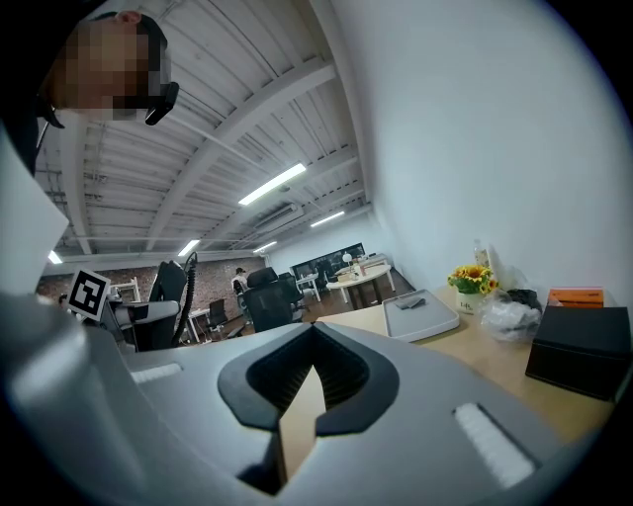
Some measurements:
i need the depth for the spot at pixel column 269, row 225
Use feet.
14

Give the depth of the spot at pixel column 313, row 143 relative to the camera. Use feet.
7

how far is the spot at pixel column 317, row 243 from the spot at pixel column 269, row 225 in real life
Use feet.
5

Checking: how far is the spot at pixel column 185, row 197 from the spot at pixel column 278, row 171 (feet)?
6

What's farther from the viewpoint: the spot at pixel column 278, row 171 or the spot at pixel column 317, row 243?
spot at pixel column 317, row 243

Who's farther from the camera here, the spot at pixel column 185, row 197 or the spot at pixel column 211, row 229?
spot at pixel column 211, row 229

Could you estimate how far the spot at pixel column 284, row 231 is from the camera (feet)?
16

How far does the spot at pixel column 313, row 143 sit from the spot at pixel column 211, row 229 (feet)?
12

